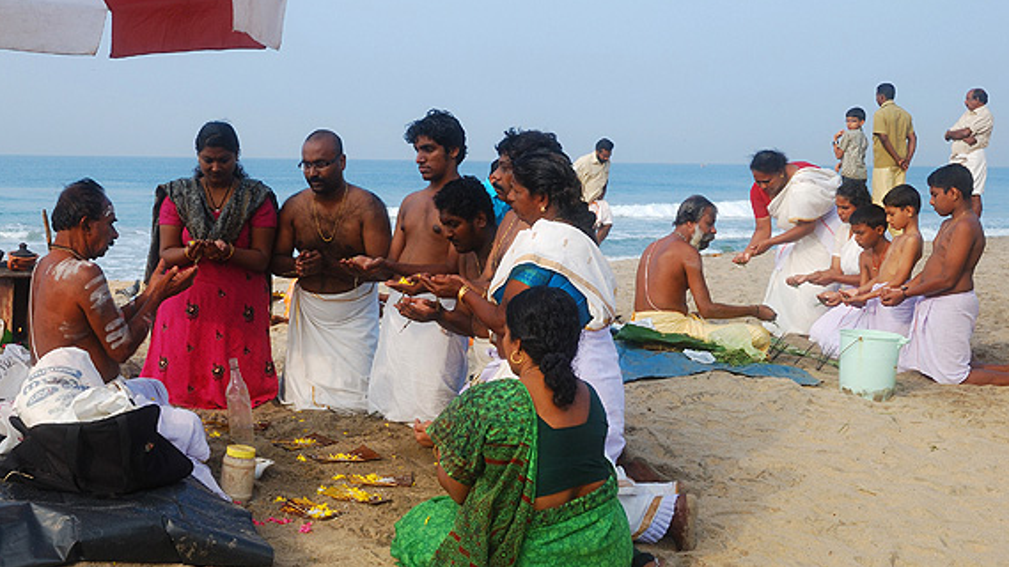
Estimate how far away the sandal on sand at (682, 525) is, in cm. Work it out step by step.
Endpoints: (683, 493), (682, 551)
Actual span ≈ 25.4 cm
Span in pixels = √((683 − 682)² + (551 − 493)²) = 58 px
Focal length ≈ 1010 px
Depth = focal length × actual span ÷ span in pixels = 1010 × 25.4 ÷ 58 = 442.3 cm
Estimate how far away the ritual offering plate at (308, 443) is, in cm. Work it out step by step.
Endpoints: (275, 446), (330, 438)
Actual span ≈ 32.3 cm
Span in pixels = √((330 − 275)² + (446 − 438)²) = 56 px
Depth = focal length × actual span ÷ span in pixels = 1010 × 32.3 ÷ 56 = 582.6 cm
